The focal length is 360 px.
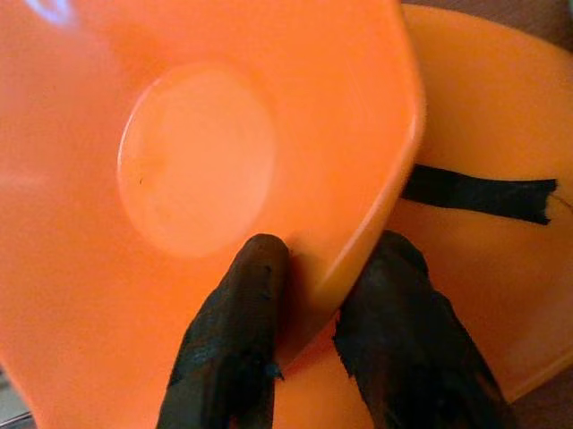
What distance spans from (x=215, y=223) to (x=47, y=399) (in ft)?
0.330

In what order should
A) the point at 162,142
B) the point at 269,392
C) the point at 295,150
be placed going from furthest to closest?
the point at 162,142, the point at 295,150, the point at 269,392

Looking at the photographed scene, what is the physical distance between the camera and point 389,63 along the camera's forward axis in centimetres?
6.9

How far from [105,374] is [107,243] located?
0.186 feet

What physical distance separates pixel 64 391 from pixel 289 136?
0.458 ft

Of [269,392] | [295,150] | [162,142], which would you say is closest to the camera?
[269,392]

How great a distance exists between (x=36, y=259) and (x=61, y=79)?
0.277ft

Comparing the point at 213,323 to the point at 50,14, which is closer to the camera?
the point at 213,323

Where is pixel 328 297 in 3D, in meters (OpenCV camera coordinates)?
(0.009, 0.018, 0.075)

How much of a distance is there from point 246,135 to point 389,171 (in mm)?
75

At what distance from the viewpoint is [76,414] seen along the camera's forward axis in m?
0.144

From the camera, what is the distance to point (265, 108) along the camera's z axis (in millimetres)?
129

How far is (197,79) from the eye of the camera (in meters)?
0.146

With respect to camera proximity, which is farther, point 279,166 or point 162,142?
point 162,142

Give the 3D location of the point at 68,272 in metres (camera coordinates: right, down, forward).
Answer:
(-0.101, 0.029, 0.168)

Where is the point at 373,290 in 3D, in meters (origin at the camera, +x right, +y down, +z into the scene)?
(0.016, 0.015, 0.067)

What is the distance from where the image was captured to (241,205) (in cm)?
13.5

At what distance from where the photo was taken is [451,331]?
6.1 centimetres

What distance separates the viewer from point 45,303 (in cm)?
16.4

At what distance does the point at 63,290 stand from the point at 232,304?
0.455 feet

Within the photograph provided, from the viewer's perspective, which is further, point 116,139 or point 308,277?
point 116,139

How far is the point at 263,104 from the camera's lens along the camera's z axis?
0.423ft

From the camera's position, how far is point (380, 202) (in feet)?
0.234
